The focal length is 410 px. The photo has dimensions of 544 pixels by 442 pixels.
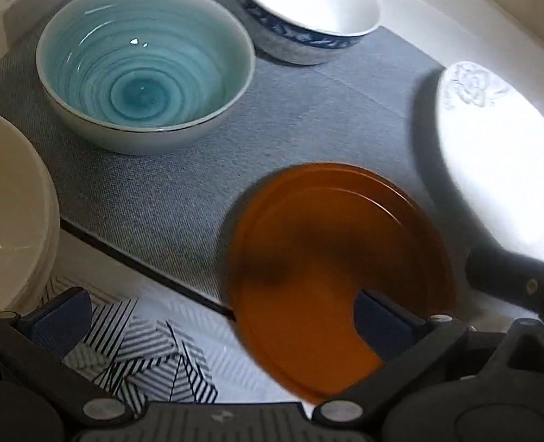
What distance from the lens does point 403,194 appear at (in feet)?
0.870

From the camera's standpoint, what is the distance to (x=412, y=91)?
1.081ft

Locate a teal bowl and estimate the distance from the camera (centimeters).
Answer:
(144, 64), 24.1 centimeters

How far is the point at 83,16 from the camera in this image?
0.678 ft

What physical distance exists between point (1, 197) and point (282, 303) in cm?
15.8

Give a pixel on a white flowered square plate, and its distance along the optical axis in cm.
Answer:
[514, 168], 33.5 cm

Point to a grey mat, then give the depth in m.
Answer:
(160,201), 0.224 m

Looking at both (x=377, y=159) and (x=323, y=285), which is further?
(x=377, y=159)

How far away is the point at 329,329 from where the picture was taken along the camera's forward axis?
22.4 centimetres

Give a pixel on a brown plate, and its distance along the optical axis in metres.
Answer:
[337, 276], 0.238 metres

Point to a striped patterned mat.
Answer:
(150,346)

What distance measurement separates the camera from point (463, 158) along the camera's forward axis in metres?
0.312

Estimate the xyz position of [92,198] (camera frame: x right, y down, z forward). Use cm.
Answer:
(-10.0, -1.2, 21.2)

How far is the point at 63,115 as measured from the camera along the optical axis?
0.177m

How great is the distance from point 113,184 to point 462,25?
0.450m

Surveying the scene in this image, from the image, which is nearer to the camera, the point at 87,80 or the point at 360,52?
the point at 87,80

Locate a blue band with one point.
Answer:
[304, 34]

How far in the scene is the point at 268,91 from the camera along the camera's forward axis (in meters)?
0.279

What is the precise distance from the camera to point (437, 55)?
37.5 cm

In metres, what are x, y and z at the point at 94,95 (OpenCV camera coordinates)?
(-0.108, -0.076, 0.224)

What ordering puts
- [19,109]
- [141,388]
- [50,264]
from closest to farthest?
[50,264]
[141,388]
[19,109]

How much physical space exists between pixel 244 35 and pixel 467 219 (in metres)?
0.208

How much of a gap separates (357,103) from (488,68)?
0.237 m
